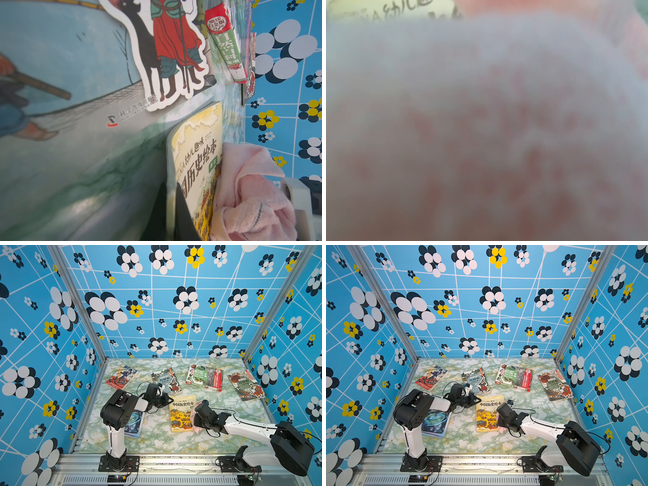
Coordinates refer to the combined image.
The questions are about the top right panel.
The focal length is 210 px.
**Question:** Which is nearer to the camera, would you say: the spot at pixel <392, 6> or the spot at pixel <644, 10>?
**Answer:** The spot at pixel <644, 10> sits closer.

**Question:** Tell me the distance from the viewpoint to the spot at pixel <364, 7>. Round it.
**Answer:** Its depth is about 16 centimetres.

**Question:** What's the range from the camera to the spot at pixel <410, 9>? Round it.
**Answer:** About 14 centimetres.

**Question:** Distance, the spot at pixel <644, 10> to the spot at pixel <410, 9>? Round it.
**Answer:** It's about 13 centimetres.

